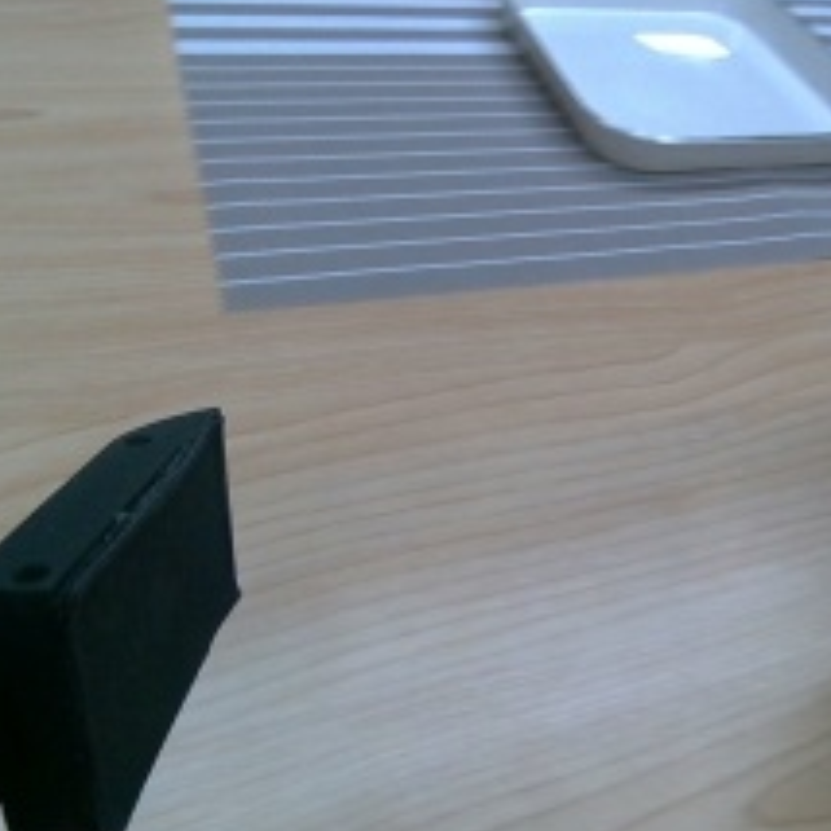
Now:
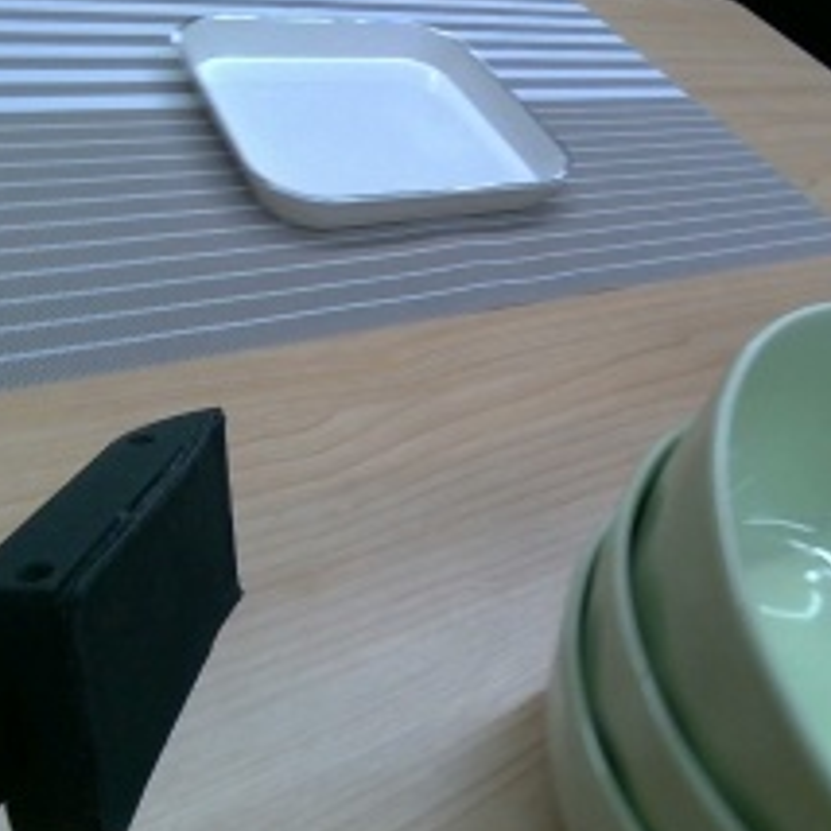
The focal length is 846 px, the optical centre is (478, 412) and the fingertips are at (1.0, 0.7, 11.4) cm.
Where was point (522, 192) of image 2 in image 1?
out of view
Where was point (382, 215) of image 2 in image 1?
[706, 160]
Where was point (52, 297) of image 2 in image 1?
[409, 219]
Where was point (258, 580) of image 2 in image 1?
[622, 496]
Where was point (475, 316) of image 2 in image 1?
[803, 265]
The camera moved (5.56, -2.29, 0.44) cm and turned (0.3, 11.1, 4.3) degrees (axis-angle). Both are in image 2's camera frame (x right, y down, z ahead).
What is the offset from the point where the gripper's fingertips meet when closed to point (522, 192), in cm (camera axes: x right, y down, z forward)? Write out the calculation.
In image 1: out of view, so can't triangulate
Depth by eye ≈ 36.1 cm
Right of the camera = (x - centre x) × depth / focal length = (522 - 478) × 36.1 / 846 = 1.9 cm
Down from the camera = (y - centre y) × depth / focal length = (192 - 412) × 36.1 / 846 = -9.4 cm
Offset = (right, down, depth) - fingertips = (1.9, -9.4, 36.1) - (1.0, 0.7, 11.4) = (0.9, -10.1, 24.7) cm
If I closed now, would that point be between the fingertips? no
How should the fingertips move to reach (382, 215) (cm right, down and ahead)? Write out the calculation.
In image 1: (706, 160)
Lens distortion: small
Without the rotation = (706, 160) rotated by (-0.3, -11.1, -4.3) degrees = (518, 162)
Disparity in x = 518 - 382 = 136 px
Pixels from centre = 518 - 478 = 40 px
Depth = (focal length × move right - pixels from centre × move ahead) / disparity = (846 × 5.56 - 40 × 0.44) / 136 = (4703.76 - 17.6) / 136 = 4686.16 / 136 = 34.5 cm
Right of the camera = (x - centre x) × depth / focal length = (382 - 478) × 34.5 / 846 = -3.9 cm
Down from the camera = (y - centre y) × depth / focal length = (215 - 412) × 34.5 / 846 = -8.0 cm
Offset = (right, down, depth) - fingertips = (-3.9, -8.0, 34.5) - (1.0, 0.7, 11.4) = (-4.9, -8.7, 23.1) cm
If I closed now, would that point be between the fingertips? no
